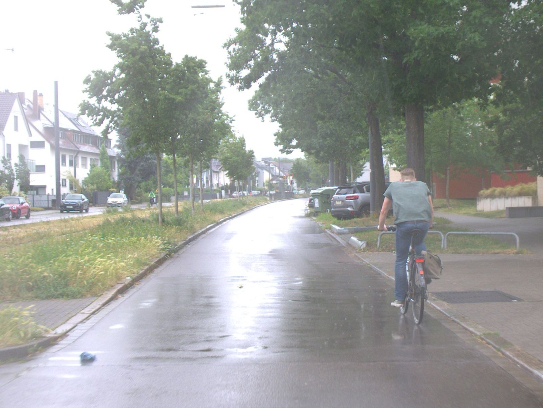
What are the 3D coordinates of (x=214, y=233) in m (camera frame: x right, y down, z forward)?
(-1.87, 0.97, 38.55)

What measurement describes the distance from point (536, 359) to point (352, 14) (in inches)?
681

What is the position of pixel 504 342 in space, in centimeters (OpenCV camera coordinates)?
(227, 134, 1135)

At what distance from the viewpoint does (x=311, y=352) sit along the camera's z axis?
1053cm

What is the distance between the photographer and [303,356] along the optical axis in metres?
10.4

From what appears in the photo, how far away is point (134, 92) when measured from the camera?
3586 centimetres

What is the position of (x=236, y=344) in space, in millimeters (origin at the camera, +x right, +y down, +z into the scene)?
(-337, 1349, 11269)

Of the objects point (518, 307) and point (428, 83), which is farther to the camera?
point (428, 83)

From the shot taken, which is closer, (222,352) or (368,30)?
(222,352)

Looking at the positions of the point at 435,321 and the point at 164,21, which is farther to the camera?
the point at 164,21

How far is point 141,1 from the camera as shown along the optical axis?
35.0 m

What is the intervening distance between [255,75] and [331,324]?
99.9ft

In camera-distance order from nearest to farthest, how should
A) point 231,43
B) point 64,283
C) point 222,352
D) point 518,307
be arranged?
point 222,352
point 518,307
point 64,283
point 231,43

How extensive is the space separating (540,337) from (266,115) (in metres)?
54.8

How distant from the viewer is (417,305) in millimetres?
12915

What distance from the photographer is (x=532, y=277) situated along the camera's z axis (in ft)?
62.0

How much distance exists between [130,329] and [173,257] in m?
12.1

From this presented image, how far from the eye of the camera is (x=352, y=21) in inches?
1043

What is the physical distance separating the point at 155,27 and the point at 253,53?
531 cm

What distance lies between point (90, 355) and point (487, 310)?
5580 mm

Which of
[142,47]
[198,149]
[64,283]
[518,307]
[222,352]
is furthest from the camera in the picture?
[198,149]

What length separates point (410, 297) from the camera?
1255 centimetres

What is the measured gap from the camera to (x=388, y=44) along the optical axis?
33.3m
